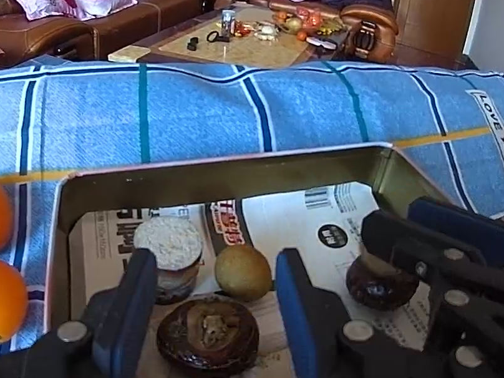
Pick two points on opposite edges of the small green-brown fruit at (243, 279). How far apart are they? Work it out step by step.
Actual size ≈ 2.8 cm
Edges: (236, 244), (249, 302)
Size in pixels = √((249 − 236)² + (302 − 244)²) = 59 px
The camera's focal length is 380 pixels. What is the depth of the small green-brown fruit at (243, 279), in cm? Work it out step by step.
Depth = focal length × actual size ÷ size in pixels = 380 × 2.8 ÷ 59 = 18.0 cm
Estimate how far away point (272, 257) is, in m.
0.206
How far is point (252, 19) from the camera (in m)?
1.925
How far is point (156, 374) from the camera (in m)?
0.144
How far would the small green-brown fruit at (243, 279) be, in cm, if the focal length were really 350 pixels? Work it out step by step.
Depth = focal length × actual size ÷ size in pixels = 350 × 2.8 ÷ 59 = 16.6 cm
